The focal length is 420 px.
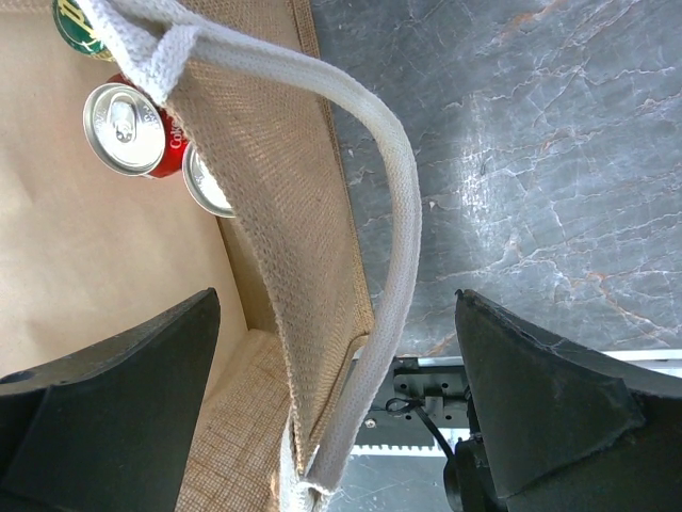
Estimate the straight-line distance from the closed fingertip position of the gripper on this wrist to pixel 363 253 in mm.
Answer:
223

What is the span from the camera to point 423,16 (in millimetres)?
292

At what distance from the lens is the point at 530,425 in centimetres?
9.1

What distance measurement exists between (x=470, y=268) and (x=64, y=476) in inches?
13.01

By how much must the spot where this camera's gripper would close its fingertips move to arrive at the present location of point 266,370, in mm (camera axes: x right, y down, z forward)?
(-53, 67, 158)

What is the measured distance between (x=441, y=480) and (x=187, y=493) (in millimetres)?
335

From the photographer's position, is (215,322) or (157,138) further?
(157,138)

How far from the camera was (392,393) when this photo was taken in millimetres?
418

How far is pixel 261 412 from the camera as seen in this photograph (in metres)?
0.271

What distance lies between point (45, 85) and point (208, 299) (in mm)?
215

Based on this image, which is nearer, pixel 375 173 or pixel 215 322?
pixel 215 322

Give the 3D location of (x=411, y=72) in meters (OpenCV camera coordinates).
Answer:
(0.053, -0.137, 0.307)

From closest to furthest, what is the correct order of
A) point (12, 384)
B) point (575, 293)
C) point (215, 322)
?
1. point (12, 384)
2. point (215, 322)
3. point (575, 293)

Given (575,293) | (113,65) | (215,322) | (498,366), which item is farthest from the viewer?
(575,293)

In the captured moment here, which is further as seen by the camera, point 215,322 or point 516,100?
point 516,100

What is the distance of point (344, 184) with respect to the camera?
348 millimetres

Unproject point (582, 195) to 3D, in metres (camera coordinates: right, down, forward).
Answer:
(0.186, -0.047, 0.317)

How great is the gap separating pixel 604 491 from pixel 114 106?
27.4 cm

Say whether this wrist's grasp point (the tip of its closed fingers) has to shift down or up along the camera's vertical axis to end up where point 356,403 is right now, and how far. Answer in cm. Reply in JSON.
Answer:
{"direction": "down", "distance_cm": 4.3}

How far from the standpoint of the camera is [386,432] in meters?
0.442

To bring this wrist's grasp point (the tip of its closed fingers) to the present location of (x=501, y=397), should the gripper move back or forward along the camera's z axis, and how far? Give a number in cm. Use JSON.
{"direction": "back", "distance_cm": 4.2}

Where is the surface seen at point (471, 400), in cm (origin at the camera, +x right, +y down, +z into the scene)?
(12.5, 13.7, 39.6)

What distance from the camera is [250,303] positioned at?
401 mm

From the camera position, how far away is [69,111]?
0.272 meters

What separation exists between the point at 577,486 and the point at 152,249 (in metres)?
0.323

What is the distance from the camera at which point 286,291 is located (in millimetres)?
119

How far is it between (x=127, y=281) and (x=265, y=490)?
0.187 meters
